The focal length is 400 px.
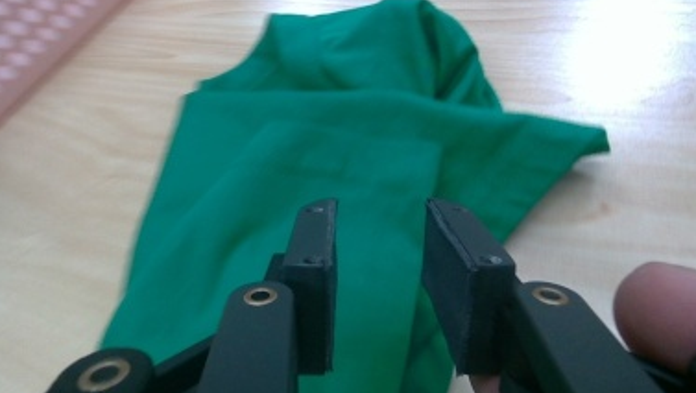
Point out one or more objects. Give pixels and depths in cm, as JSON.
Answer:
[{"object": "green cloth", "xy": [346, 124], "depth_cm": 17.3}]

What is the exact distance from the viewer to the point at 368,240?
0.147 metres

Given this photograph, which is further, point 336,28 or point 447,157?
point 336,28

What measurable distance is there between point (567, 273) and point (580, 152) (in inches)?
1.83

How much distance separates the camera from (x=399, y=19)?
0.178 meters

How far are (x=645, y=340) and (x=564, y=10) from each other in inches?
8.63

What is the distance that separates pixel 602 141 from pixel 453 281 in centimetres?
11.2

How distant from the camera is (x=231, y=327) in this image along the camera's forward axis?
0.200ft

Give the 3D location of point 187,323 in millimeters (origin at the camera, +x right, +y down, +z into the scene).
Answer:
(-63, 50, 155)

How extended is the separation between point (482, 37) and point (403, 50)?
0.078m

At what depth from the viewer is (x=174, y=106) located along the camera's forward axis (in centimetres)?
26.3

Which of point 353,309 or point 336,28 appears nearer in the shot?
point 353,309

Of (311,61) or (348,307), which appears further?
(311,61)

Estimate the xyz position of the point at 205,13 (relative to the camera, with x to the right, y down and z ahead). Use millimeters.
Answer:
(-113, -145, 321)

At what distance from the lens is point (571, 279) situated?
5.72 inches

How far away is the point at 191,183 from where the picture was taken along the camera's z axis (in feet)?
0.612

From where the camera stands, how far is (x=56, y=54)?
0.321 metres

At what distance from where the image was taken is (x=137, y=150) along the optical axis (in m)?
0.246
